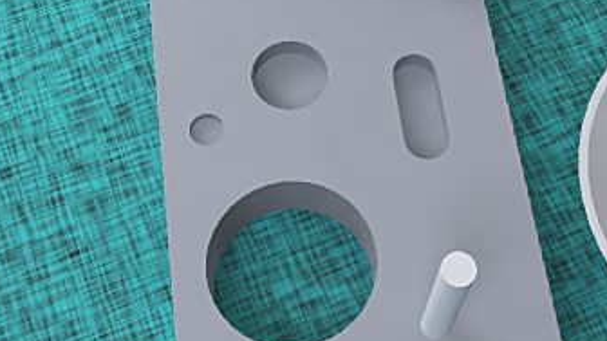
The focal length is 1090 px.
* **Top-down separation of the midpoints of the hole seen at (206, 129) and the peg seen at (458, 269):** 9.6 cm
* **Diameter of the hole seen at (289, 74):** 2.6 cm
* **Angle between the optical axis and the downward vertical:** 21°
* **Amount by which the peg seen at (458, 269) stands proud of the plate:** 6.2 cm
